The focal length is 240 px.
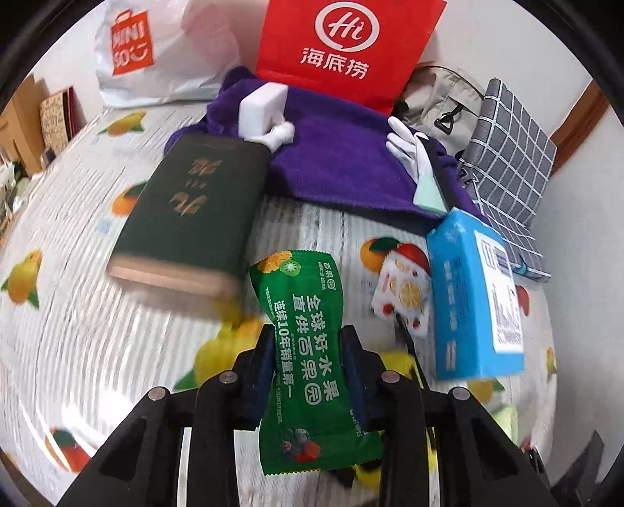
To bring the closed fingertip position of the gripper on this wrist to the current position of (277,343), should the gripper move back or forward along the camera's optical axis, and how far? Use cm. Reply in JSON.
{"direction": "back", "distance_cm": 2.0}

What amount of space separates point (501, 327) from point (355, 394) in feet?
0.517

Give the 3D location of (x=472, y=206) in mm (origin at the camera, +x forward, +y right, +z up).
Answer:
(260, 221, 86)

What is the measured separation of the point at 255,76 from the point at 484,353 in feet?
1.433

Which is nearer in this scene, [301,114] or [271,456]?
[271,456]

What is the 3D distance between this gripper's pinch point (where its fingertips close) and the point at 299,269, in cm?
3.6

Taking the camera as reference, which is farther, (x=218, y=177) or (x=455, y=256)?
(x=455, y=256)

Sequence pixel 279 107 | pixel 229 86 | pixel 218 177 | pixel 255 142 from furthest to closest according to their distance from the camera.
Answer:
pixel 229 86 > pixel 279 107 > pixel 255 142 > pixel 218 177

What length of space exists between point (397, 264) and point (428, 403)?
16.0 centimetres

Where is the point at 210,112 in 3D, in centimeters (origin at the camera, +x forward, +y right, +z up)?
(20.1, -10.5, 17.0)

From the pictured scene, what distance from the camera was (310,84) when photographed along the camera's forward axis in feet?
0.917

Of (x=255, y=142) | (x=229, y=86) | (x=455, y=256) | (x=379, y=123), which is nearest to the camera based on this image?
(x=255, y=142)

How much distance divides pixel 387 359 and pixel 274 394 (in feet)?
0.281

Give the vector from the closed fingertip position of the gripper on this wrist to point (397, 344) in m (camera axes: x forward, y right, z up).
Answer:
(0.051, 0.074, -0.025)

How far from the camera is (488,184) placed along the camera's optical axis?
29.7 centimetres

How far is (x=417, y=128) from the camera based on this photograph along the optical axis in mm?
323

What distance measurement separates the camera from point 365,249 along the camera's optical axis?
0.703ft

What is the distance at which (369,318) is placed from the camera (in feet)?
0.610

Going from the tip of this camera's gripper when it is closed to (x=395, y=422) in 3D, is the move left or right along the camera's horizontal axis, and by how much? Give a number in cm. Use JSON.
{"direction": "right", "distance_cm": 2.5}

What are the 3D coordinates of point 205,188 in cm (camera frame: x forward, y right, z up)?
(12.4, -5.9, 4.8)

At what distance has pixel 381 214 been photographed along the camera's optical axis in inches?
8.88

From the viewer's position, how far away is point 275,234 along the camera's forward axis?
197mm

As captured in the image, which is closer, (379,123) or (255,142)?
(255,142)

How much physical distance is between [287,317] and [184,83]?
1.107 feet

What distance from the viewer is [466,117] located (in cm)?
26.9

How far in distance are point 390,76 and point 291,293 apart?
34.6 cm

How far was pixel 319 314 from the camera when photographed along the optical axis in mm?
119
